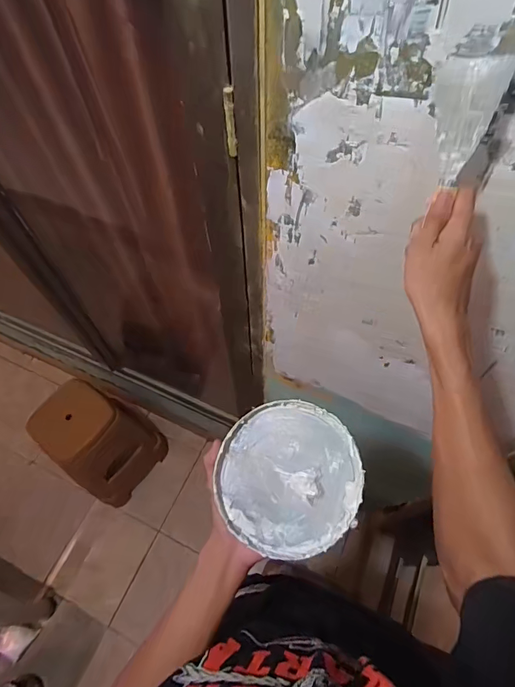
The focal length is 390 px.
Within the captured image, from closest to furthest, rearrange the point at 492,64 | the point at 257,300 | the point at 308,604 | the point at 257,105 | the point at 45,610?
the point at 492,64 < the point at 257,105 < the point at 308,604 < the point at 257,300 < the point at 45,610

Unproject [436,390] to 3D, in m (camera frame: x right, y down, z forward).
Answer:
(0.169, 0.045, 0.371)

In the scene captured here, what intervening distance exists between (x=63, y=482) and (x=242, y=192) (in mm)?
2126

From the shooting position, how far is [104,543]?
172.6 cm

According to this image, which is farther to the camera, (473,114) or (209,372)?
(209,372)

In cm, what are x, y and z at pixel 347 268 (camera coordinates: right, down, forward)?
(13.6, -11.3, 59.1)

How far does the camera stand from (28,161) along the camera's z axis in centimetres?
115.1

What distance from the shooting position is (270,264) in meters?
0.67

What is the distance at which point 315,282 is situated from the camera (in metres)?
0.66

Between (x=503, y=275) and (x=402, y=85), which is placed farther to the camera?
(x=503, y=275)

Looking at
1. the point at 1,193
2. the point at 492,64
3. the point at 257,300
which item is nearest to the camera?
the point at 492,64

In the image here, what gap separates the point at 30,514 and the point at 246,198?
2.22 meters

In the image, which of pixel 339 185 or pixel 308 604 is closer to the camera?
pixel 339 185

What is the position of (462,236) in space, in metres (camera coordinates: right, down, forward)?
(0.183, -0.096, 0.353)

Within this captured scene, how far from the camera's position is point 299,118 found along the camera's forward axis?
17.22 inches

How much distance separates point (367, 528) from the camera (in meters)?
1.62

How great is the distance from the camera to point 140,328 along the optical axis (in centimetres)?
168.5

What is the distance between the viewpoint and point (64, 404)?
55.87 inches

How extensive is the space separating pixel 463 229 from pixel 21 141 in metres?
1.21

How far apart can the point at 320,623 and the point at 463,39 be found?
66.7 cm

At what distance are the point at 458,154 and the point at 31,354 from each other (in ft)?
7.67

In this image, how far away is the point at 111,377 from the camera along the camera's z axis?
72.94 inches

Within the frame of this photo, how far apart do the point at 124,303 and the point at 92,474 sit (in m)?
0.68
